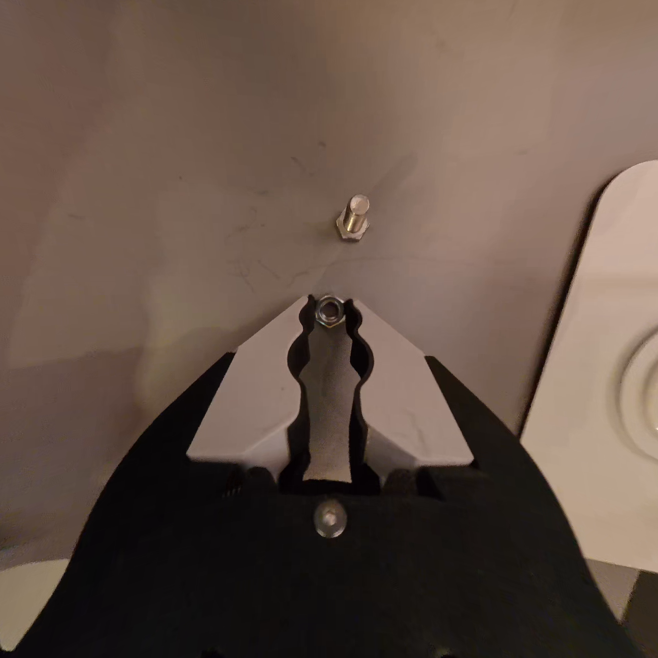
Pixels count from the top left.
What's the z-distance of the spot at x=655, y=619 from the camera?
17.9 centimeters

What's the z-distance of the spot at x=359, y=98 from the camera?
14.4 centimeters

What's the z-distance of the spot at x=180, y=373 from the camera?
15.8 centimeters

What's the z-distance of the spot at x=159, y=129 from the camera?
14.3 centimeters

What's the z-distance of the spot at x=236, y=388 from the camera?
8.1 centimeters

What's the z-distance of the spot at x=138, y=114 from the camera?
14.2 centimeters

